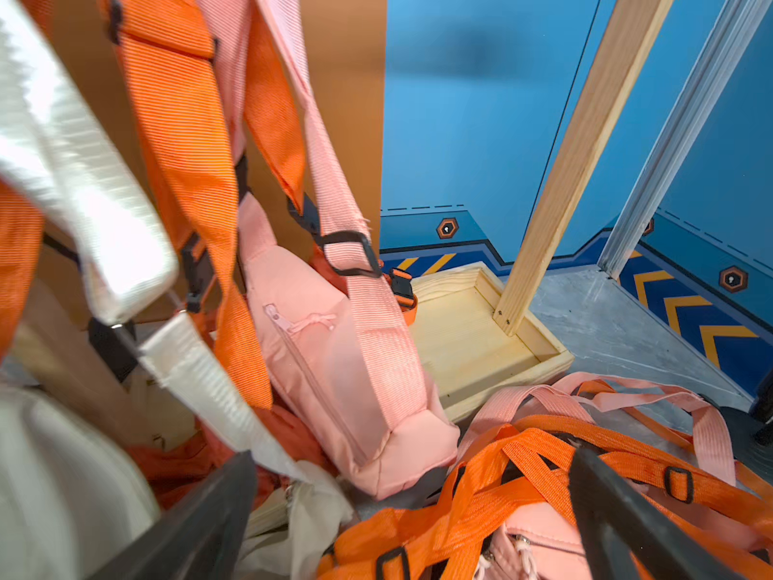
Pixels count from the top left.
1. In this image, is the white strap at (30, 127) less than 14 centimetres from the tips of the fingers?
no
